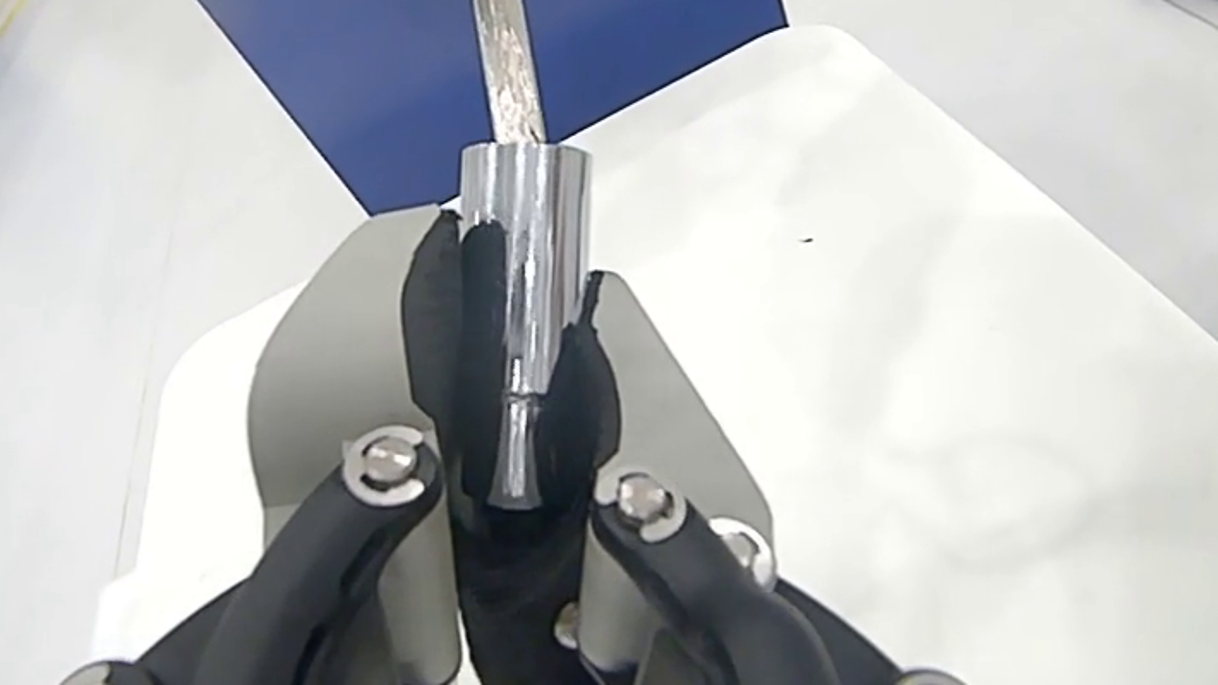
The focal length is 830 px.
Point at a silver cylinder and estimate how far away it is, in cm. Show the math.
Pixel: (534, 191)
Opposite edges: (524, 143), (524, 507)
Apparent size = 507 - 143 = 364 px
Actual size ≈ 5.2 cm
Depth = focal length × actual size / apparent size = 830 × 5.2 / 364 = 11.9 cm
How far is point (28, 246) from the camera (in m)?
2.558
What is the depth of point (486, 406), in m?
0.113
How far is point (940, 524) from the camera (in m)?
0.346
